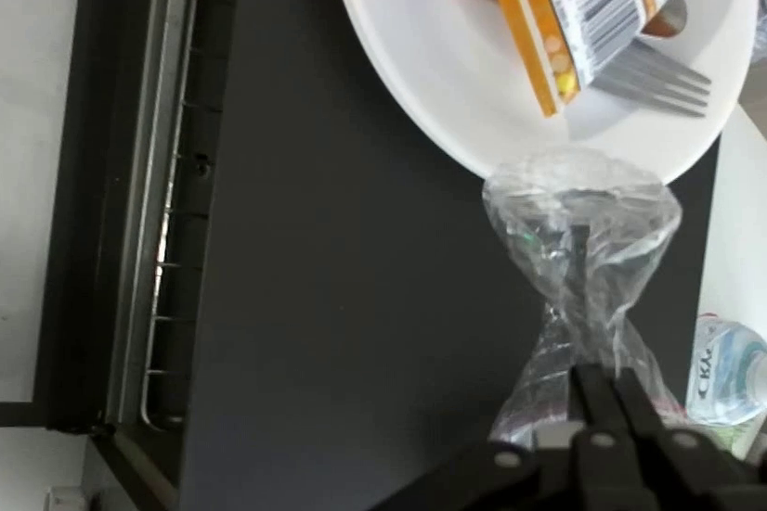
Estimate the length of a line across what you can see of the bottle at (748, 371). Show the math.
Actual size ≈ 5.1 cm
Edge pixels: (742, 422), (754, 331)
Size in the image = √((754 − 742)² + (422 − 331)²) = 92 px
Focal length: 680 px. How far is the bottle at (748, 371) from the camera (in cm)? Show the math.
Distance from the camera = focal length × actual size / size in the image = 680 × 5.1 / 92 = 37.7 cm
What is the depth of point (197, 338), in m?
0.21
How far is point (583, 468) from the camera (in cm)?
11.8
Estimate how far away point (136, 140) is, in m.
0.34
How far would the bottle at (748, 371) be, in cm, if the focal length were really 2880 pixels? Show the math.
Distance from the camera = focal length × actual size / size in the image = 2880 × 5.1 / 92 = 159.7 cm
